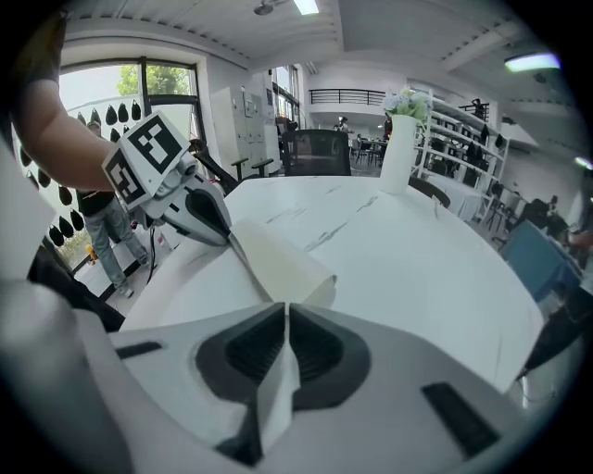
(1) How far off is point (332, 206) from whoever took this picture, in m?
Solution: 0.315 meters
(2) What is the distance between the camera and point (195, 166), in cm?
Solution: 15.2 centimeters
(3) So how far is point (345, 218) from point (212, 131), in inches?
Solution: 107.6 inches
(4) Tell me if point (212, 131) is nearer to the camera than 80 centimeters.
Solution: no
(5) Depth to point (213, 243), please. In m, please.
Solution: 0.201 meters
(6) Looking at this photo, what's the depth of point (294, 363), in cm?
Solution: 9.4 centimeters
